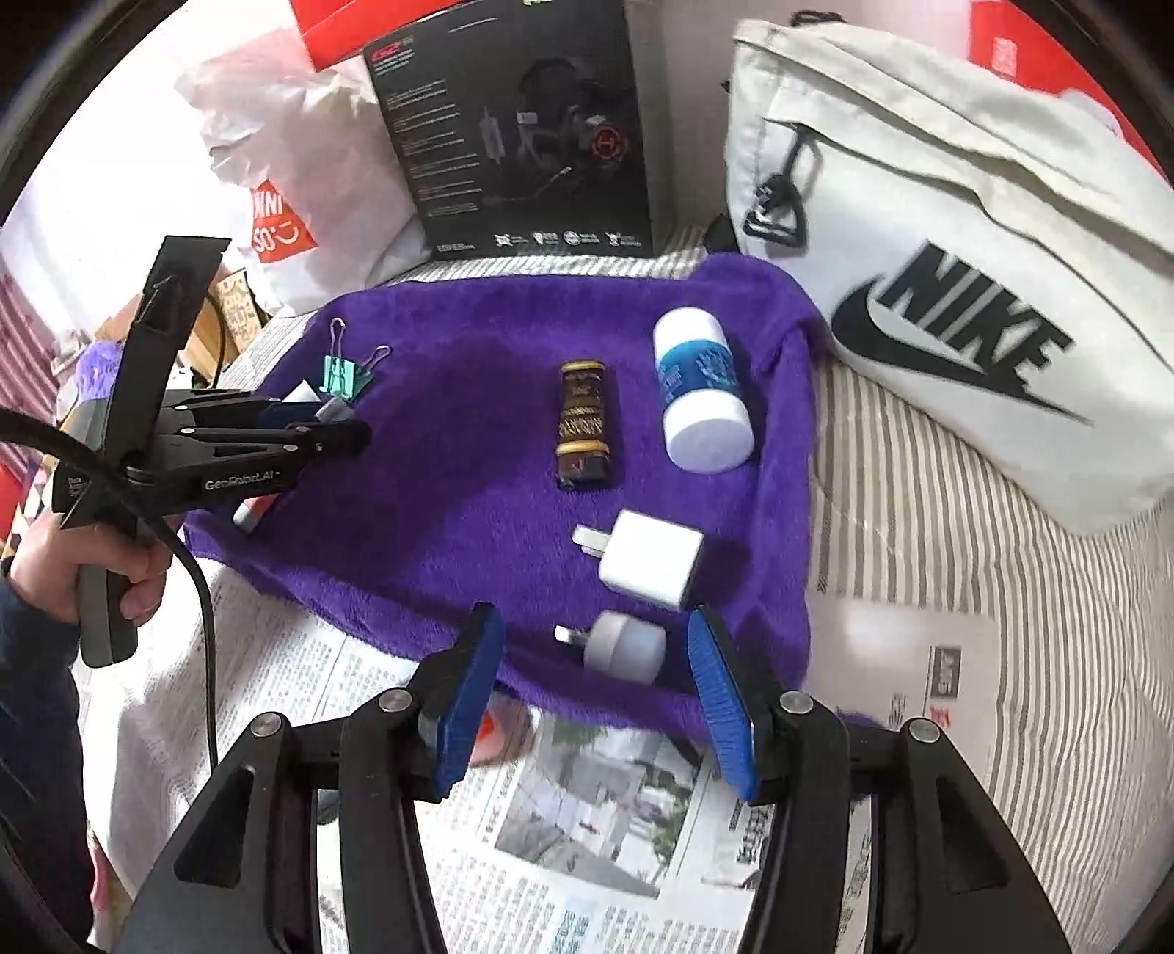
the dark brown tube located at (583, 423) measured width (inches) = 1
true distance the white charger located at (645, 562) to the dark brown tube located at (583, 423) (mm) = 83
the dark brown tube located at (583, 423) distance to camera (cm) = 20
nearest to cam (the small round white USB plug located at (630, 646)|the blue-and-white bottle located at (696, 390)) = small round white USB plug
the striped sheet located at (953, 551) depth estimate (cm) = 16
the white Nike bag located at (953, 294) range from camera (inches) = 5
